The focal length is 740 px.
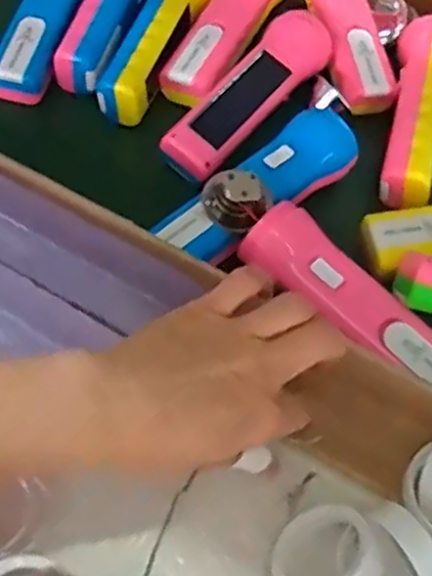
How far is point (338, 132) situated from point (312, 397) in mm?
182

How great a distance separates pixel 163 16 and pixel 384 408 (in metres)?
0.322

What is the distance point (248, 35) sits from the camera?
56.3 centimetres

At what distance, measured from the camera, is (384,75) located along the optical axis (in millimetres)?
545

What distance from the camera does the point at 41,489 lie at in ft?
1.301

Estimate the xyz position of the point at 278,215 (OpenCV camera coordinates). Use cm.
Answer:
(3.8, -4.5, 45.5)

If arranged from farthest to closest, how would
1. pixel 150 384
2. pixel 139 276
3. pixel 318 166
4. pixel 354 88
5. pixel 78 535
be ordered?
pixel 354 88
pixel 318 166
pixel 139 276
pixel 78 535
pixel 150 384

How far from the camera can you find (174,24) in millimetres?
544

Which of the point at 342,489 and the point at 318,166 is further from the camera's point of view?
the point at 318,166

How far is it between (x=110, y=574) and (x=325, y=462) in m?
0.129

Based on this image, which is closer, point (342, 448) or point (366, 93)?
point (342, 448)

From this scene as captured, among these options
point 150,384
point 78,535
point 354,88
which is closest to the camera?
point 150,384

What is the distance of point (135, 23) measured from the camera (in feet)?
1.772

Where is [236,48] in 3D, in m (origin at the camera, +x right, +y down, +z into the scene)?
(0.016, -0.184, 0.553)

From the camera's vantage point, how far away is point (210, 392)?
35.0 cm

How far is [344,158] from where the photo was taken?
500 millimetres

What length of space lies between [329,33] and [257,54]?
6.7 centimetres

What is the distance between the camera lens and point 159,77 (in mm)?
536

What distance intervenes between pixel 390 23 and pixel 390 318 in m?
0.287

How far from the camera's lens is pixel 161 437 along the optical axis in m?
0.346

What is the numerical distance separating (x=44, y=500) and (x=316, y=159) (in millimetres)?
271

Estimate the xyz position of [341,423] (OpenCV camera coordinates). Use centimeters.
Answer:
(7.2, 7.7, 43.9)

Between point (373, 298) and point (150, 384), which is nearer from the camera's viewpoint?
point (150, 384)
